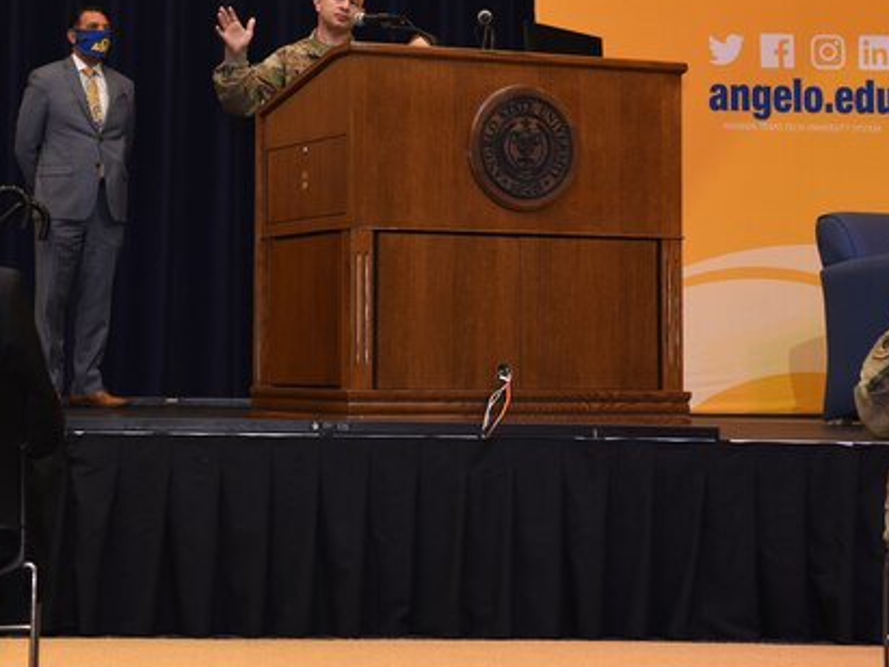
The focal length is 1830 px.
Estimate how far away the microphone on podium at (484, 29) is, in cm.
468.0
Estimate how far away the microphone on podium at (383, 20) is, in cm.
460.2
